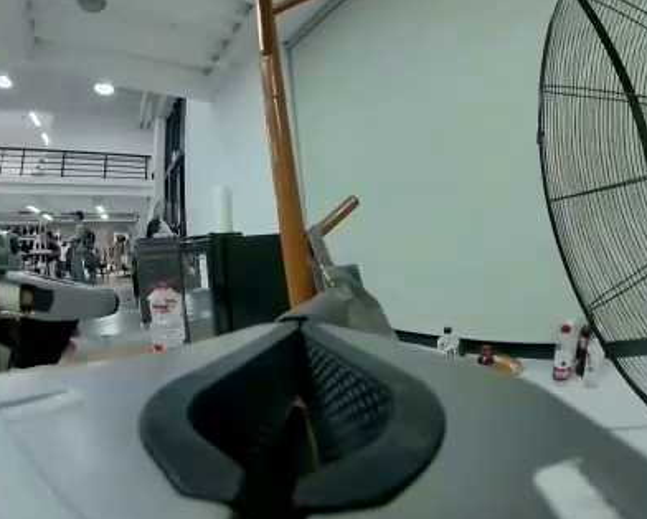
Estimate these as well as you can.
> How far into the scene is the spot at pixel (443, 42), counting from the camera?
I'd say 0.803 meters.
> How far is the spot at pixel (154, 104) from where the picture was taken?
That's 4.207 meters.
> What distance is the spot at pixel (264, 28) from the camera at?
The camera is 0.244 meters from the spot at pixel (264, 28).
